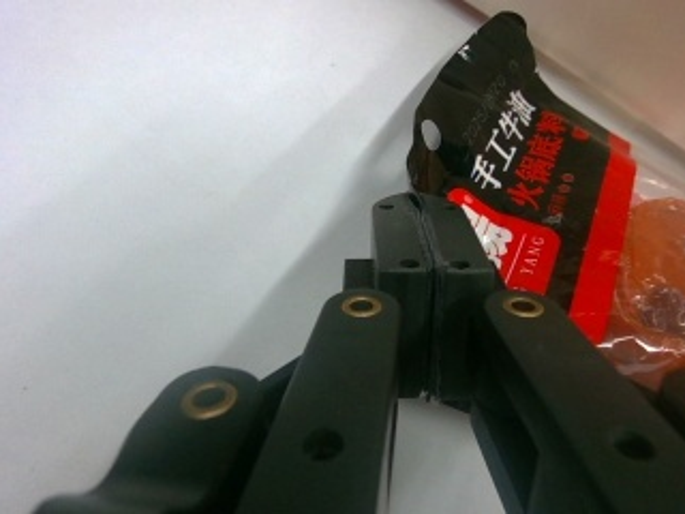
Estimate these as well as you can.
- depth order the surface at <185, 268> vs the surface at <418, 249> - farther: the surface at <185, 268>
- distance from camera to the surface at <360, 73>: 145mm
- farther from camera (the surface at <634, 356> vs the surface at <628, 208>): the surface at <628, 208>
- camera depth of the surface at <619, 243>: 108mm
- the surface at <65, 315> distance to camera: 100mm
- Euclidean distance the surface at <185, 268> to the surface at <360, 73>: 82mm
